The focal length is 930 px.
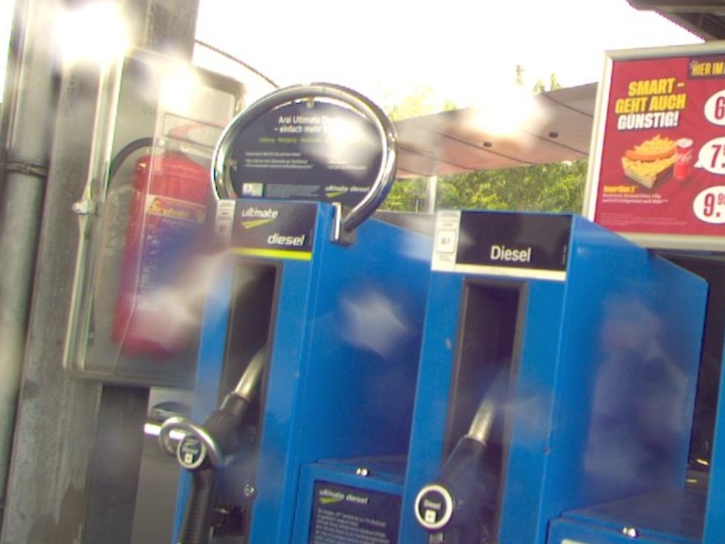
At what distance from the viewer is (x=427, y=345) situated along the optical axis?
1590 millimetres

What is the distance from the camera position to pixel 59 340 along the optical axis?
2.04m

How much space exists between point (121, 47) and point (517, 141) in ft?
41.5

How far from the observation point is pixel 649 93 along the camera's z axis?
1460mm

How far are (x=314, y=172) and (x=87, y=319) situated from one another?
626 millimetres

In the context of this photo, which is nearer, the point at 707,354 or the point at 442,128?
the point at 707,354

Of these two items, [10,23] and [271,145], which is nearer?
[271,145]

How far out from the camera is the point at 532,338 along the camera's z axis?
1.25 metres

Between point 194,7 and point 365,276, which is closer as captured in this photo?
point 365,276

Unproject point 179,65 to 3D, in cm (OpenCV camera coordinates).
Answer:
(-35, -39, 190)

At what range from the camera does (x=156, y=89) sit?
6.53 feet

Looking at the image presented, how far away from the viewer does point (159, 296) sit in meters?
1.79

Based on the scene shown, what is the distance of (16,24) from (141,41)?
440mm

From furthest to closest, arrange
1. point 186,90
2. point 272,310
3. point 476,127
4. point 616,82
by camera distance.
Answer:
point 476,127
point 186,90
point 272,310
point 616,82

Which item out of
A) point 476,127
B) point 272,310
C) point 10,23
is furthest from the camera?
point 476,127

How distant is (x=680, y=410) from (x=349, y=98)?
76cm

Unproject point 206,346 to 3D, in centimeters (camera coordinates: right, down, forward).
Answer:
(-31, 15, 192)

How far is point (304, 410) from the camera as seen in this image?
2.96 m

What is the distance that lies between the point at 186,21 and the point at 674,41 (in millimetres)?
1081

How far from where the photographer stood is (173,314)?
189cm

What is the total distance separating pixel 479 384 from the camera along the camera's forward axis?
5.90 ft

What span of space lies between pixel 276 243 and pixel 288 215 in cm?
5

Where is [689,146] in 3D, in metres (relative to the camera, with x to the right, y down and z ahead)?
(0.52, -0.19, 1.44)
